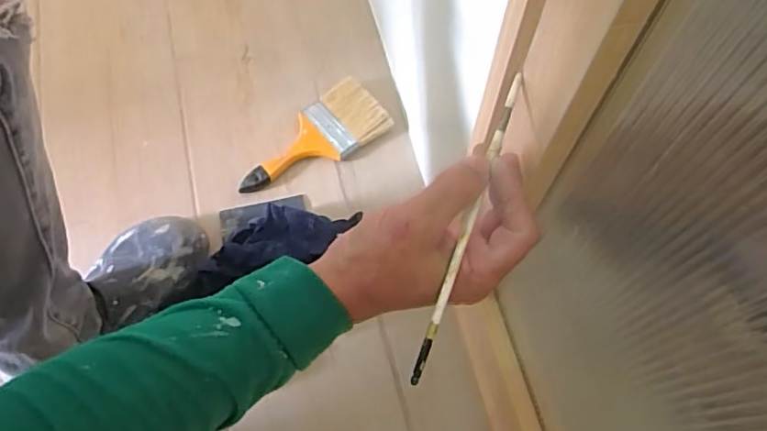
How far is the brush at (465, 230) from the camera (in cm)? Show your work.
Edges: (521, 72), (411, 385)
Actual span across the view ≈ 19.7 cm
Span in the image = √((521 − 411)² + (385 − 72)²) = 332 px
Focal length ≈ 560 px
Depth = focal length × actual span ÷ span in the image = 560 × 19.7 ÷ 332 = 33.2 cm
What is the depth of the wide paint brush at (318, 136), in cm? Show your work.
Edges: (240, 192), (374, 97)
Actual span across the view ≈ 23.5 cm
Span in the image = √((374 − 240)² + (192 − 97)²) = 164 px
Depth = focal length × actual span ÷ span in the image = 560 × 23.5 ÷ 164 = 80.2 cm
